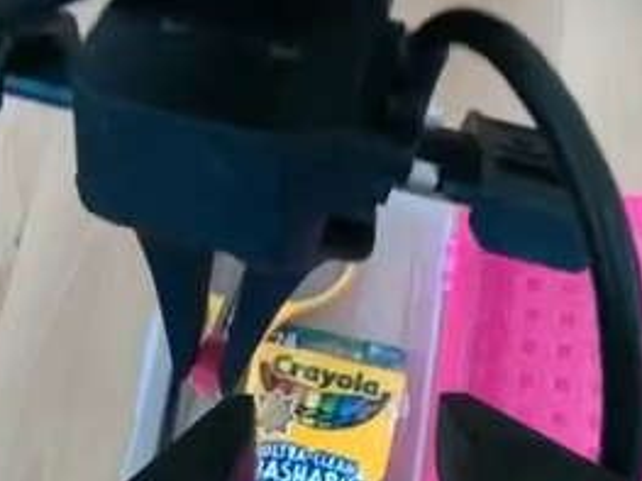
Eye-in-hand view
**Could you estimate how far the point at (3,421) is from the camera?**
approx. 15.1in

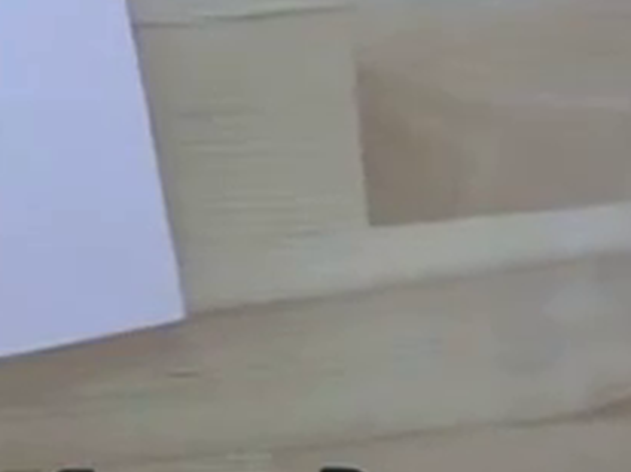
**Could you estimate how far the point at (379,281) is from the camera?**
approx. 9.1in

